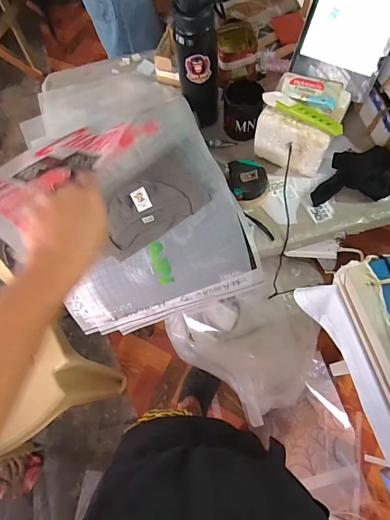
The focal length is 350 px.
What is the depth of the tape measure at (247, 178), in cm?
68.8
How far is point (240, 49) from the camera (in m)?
0.750
